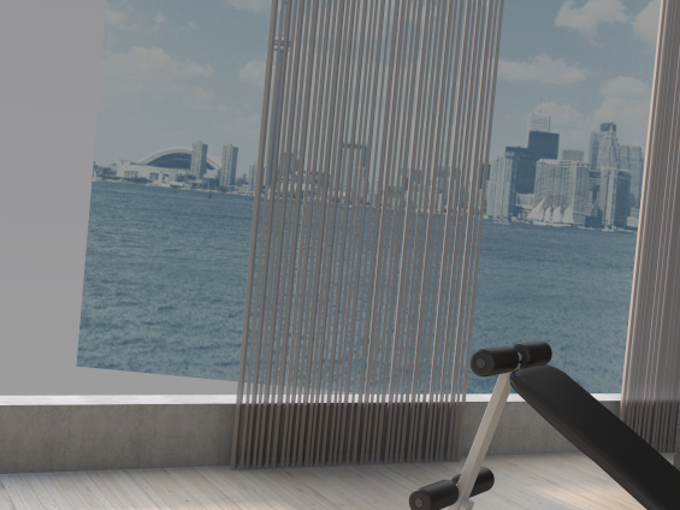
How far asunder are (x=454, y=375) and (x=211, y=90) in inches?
1204

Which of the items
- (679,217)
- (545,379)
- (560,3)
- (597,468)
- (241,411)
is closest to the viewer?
(545,379)

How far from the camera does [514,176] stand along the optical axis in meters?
33.7

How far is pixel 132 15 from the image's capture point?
34663mm

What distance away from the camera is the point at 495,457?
5.03m

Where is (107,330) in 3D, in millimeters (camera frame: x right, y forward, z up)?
(-7420, 35144, -2415)

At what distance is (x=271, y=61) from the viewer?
14.4ft

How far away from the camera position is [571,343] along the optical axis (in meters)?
33.7

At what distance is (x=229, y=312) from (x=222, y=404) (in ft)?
99.8

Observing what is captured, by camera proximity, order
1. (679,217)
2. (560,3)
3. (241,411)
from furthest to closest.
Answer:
1. (560,3)
2. (679,217)
3. (241,411)

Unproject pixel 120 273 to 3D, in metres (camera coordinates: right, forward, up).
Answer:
(-6.98, 35.02, -0.60)

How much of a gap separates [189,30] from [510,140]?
35.5 ft

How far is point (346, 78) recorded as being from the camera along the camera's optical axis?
451cm

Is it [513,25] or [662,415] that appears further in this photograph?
[513,25]

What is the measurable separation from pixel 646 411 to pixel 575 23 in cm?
2971

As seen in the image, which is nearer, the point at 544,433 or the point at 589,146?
the point at 544,433

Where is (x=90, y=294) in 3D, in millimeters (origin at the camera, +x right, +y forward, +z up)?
(-7951, 35152, -1253)

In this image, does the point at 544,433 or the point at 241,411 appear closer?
the point at 241,411

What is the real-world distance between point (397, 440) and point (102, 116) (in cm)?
3157

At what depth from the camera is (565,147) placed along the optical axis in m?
33.5

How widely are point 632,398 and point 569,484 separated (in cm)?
89

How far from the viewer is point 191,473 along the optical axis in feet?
14.3

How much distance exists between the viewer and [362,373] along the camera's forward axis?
4658 mm
